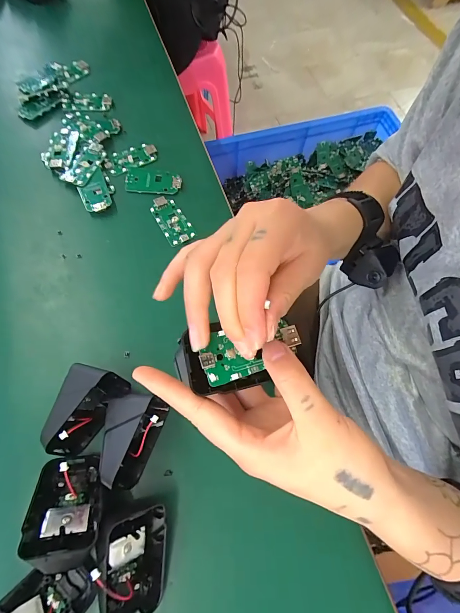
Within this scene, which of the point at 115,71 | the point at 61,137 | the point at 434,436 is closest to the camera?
the point at 434,436

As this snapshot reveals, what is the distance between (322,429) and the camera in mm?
169

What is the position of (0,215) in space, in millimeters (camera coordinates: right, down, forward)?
(-254, -100, 349)

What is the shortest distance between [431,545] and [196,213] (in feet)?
1.131

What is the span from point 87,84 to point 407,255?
0.467 meters

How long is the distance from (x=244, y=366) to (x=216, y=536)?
0.519 feet

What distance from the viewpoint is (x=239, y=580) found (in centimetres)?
24.2

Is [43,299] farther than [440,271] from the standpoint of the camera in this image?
Yes

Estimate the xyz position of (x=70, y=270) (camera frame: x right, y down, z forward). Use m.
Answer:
(-0.163, -0.037, 0.323)

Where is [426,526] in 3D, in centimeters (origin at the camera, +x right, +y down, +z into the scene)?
(11.0, 12.4, 17.8)

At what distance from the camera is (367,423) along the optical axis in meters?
0.326

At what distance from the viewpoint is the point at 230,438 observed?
17.9 cm

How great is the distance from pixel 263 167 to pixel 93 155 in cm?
56.9

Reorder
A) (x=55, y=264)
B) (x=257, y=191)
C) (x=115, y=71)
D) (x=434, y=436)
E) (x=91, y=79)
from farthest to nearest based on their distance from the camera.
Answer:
(x=257, y=191) > (x=115, y=71) > (x=91, y=79) > (x=55, y=264) > (x=434, y=436)

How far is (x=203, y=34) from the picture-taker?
0.835m

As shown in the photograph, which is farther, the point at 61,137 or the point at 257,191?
the point at 257,191

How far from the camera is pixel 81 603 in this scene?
215 millimetres

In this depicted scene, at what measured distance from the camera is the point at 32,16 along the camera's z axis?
509 mm

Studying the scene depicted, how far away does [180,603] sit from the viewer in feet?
0.745

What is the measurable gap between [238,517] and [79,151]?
423 millimetres

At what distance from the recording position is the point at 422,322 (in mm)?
290

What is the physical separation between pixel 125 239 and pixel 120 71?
1.125 feet
